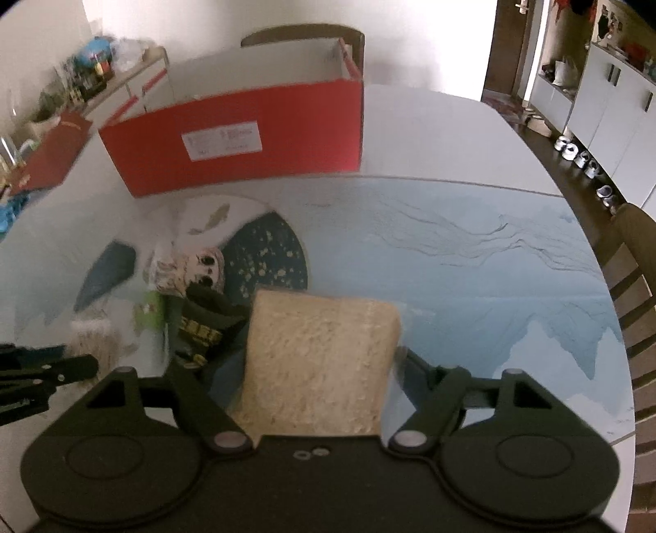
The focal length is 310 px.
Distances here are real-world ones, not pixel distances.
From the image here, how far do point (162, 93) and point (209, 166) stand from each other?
0.677 ft

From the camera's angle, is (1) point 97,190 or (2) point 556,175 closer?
(1) point 97,190

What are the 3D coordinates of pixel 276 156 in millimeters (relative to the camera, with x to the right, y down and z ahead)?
(-47, -127, 295)

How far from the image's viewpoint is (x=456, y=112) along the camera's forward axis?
1.334 feet

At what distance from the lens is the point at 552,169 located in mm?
1563

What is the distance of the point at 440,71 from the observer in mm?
936

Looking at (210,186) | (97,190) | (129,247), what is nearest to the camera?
(129,247)

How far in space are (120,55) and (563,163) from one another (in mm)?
2708

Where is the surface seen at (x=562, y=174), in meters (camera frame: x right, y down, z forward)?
(1.676, -0.735, 1.542)

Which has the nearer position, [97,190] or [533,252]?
[533,252]

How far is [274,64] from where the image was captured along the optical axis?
37.4 cm

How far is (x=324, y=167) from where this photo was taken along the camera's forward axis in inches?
12.28

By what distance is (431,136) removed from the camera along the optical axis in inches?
14.18

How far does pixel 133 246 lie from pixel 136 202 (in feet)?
0.264

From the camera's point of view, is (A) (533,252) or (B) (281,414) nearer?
(B) (281,414)

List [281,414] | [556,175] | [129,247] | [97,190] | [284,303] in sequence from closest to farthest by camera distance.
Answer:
[281,414] < [284,303] < [129,247] < [97,190] < [556,175]

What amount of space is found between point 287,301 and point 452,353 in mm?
131

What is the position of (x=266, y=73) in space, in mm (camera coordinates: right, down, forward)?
(-85, -315, 385)

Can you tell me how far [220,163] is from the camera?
0.298 metres

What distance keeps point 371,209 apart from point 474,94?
45.81 inches

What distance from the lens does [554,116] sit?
1.703 m

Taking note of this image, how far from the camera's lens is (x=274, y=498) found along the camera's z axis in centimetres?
4.1

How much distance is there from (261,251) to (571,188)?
2.166 metres
